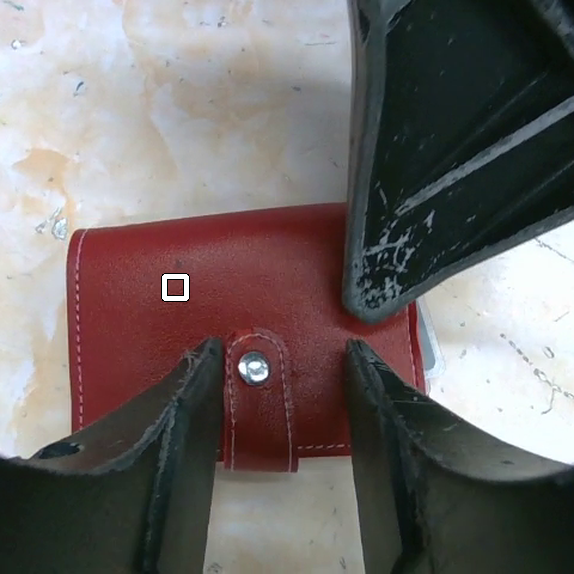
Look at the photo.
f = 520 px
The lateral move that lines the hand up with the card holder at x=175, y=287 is 3.2 cm to the left.
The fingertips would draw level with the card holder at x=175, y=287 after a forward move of 1.7 cm.
